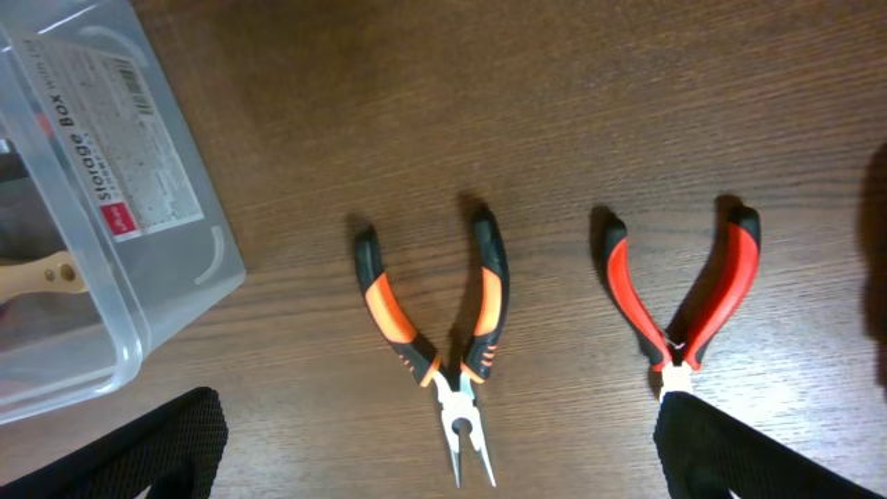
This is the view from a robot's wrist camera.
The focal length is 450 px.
Input: Looking at this photo, which side of the pliers @ <417, 352> holds the white label @ <88, 81>, left or right? Return JSON.
Output: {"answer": "left"}
Input: Sweeping your eyes left to right across the picture, which one do you see second, the pliers @ <417, 352> or the white label @ <88, 81>? Return JSON.
Output: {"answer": "the pliers"}
